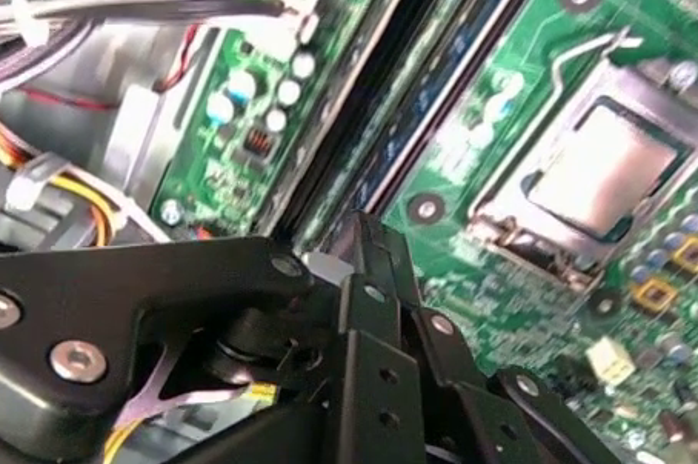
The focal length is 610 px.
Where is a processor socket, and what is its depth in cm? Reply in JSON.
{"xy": [618, 148], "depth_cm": 17.9}
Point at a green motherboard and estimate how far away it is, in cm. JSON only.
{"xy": [275, 83], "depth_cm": 17.4}
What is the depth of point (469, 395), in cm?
10.2
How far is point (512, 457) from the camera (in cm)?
9.1
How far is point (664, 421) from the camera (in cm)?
24.1
